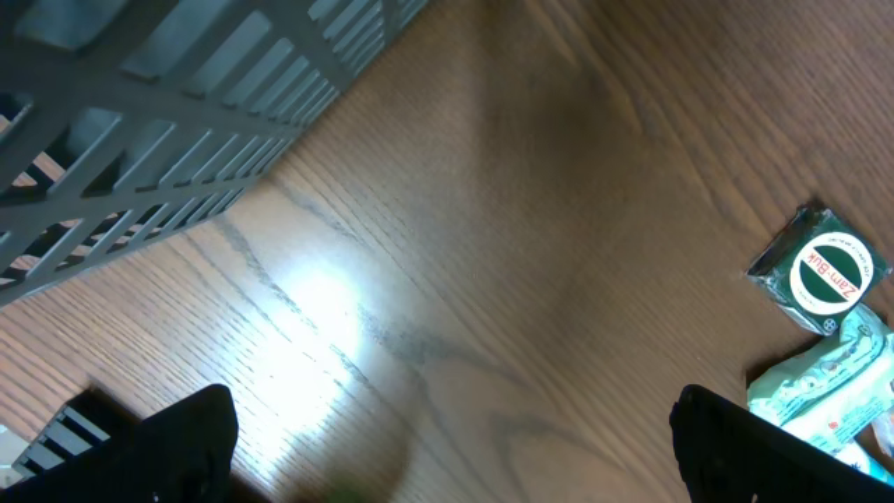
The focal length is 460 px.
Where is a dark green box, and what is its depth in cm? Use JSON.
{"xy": [817, 267], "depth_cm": 29.6}
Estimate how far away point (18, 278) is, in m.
0.13
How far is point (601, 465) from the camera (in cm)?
33.7
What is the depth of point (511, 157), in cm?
30.1
